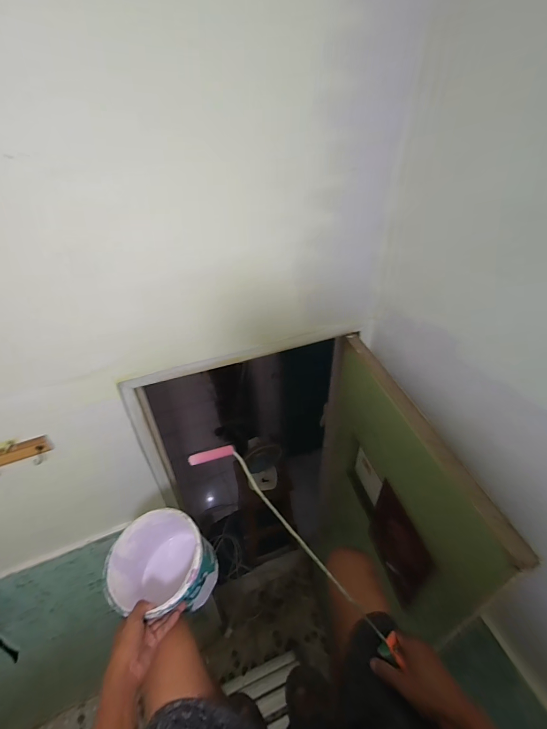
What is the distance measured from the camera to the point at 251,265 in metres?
0.858

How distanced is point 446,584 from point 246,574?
1.979 m

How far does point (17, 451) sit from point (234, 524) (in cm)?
204.9

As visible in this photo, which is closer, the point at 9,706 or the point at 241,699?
the point at 241,699

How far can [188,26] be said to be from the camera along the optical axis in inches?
27.23

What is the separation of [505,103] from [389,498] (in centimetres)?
80.1

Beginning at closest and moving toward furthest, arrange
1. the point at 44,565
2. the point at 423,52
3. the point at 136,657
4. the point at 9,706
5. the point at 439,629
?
the point at 136,657, the point at 423,52, the point at 439,629, the point at 44,565, the point at 9,706

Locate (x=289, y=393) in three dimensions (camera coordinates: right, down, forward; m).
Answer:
(0.110, 0.206, 2.320)

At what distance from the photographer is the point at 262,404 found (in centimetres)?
261.6

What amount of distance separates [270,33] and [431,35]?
12.56 inches

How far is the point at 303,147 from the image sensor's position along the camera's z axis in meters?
0.757

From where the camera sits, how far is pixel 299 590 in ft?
6.622

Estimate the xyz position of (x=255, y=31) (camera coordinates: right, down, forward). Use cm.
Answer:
(-3.7, -68.4, 67.8)

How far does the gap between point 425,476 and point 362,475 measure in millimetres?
440

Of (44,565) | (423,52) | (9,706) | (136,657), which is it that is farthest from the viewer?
(9,706)

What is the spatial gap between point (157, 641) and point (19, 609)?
856mm

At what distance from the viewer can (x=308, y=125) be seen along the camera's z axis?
2.409 feet

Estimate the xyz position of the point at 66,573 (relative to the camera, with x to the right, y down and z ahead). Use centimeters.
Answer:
(-65.7, 66.6, 105.0)

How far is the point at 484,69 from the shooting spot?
1.594 feet

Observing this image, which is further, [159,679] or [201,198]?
[201,198]

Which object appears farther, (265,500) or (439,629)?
(439,629)

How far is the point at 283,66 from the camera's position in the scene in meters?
0.702

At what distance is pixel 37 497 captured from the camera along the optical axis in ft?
2.849
